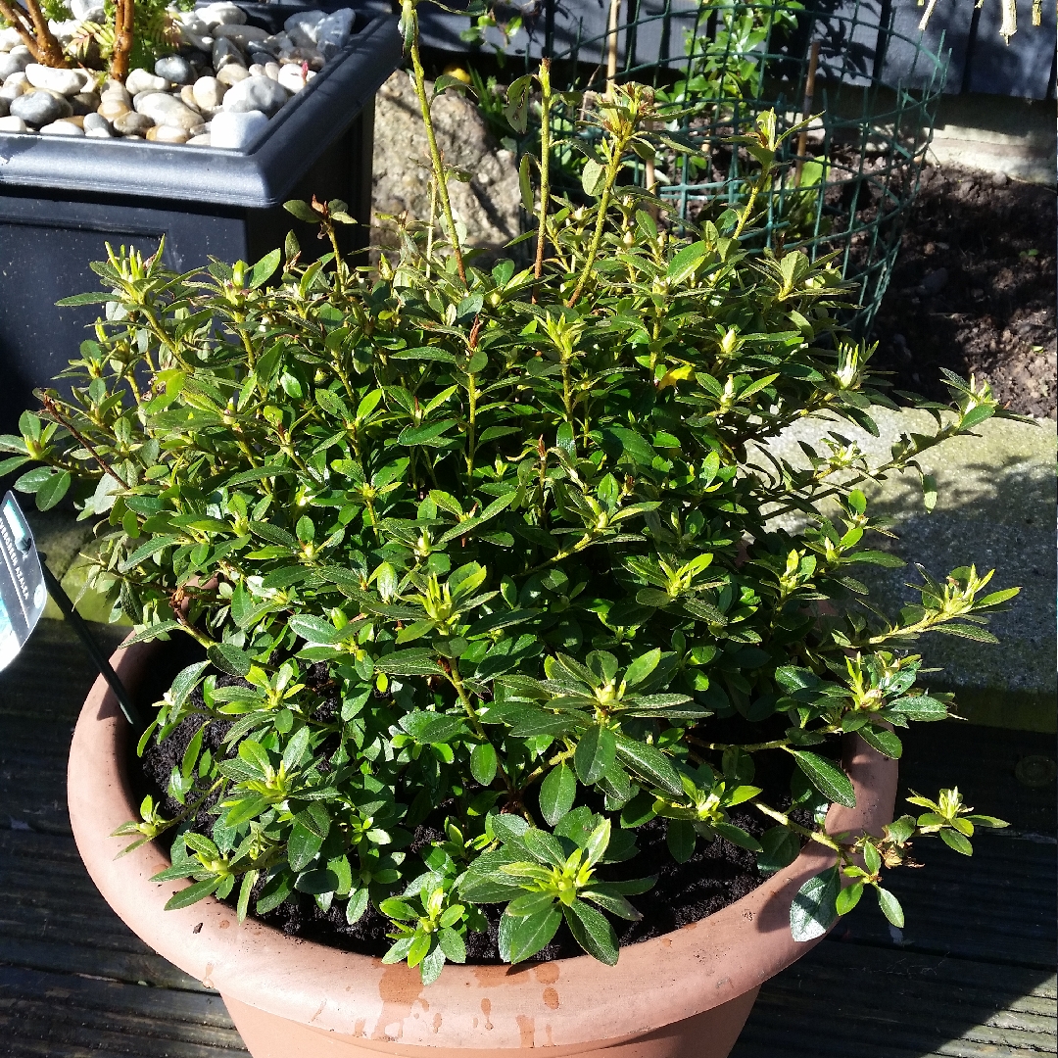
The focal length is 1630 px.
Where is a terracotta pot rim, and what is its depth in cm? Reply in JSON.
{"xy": [455, 992], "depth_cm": 70.8}
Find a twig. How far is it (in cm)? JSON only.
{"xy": [434, 146], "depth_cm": 73.8}
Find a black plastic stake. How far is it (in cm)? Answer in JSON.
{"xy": [92, 647], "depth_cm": 79.8}
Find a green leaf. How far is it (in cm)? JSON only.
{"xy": [816, 906], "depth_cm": 70.7}
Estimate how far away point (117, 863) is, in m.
0.772
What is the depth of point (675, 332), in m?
0.775
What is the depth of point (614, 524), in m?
0.711
